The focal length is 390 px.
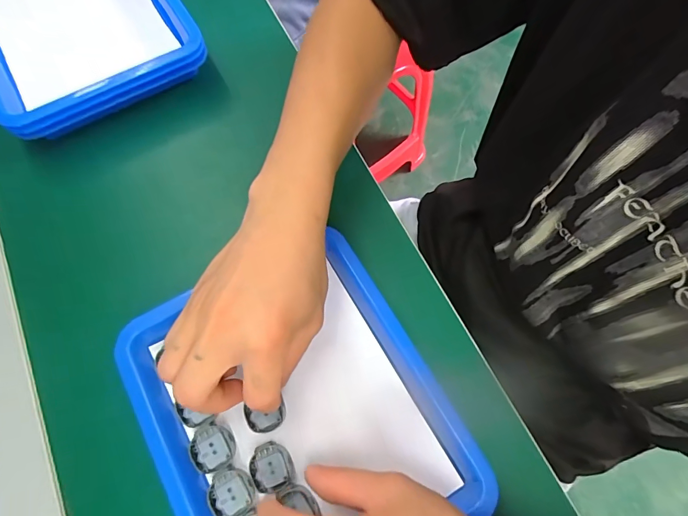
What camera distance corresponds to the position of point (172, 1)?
348 mm

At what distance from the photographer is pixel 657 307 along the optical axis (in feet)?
0.757

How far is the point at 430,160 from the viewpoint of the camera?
1190 mm

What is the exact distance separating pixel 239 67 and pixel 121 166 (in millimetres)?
146

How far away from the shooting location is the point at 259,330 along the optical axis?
20.0 cm

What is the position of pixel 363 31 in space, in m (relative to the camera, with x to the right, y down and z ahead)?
(0.015, -0.168, 0.290)

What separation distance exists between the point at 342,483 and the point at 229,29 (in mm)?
400

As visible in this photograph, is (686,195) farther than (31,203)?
No

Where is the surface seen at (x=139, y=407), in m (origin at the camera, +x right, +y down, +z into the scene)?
(-0.132, 0.097, 0.252)

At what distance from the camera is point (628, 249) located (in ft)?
0.792

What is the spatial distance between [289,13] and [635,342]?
0.558 metres

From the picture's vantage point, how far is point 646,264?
23.1cm

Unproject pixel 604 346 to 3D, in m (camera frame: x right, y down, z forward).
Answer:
(0.178, 0.060, 0.266)

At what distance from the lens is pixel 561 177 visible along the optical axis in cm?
25.4

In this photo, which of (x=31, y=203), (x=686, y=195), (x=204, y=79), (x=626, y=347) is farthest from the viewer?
(x=204, y=79)

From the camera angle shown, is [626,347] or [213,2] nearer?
[626,347]

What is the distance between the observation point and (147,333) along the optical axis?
0.267 m

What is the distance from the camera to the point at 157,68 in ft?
1.062

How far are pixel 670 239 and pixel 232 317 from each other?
24.1 centimetres

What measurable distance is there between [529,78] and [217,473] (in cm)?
33.8

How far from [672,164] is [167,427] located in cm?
33.0

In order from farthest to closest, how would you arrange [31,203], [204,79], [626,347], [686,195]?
1. [204,79]
2. [31,203]
3. [626,347]
4. [686,195]

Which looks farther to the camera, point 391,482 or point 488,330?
point 488,330
